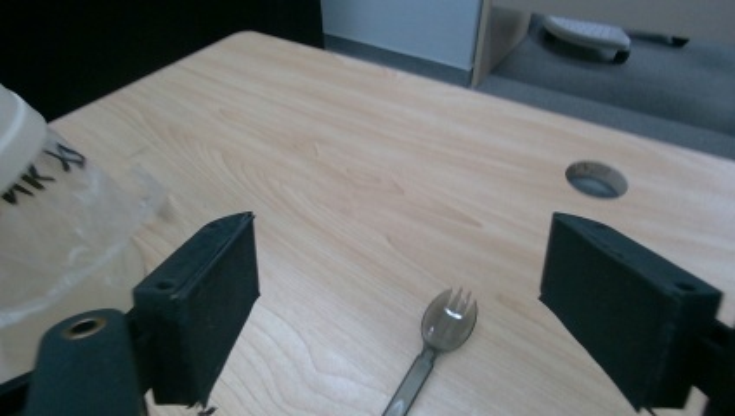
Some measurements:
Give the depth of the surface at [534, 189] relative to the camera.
32.2 cm.

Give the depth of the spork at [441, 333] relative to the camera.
23.3 cm.

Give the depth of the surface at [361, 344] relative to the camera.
24.0 cm.

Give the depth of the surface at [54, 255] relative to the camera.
19.0 cm.

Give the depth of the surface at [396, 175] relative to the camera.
34.4 cm.

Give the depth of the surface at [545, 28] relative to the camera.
187.0 cm.

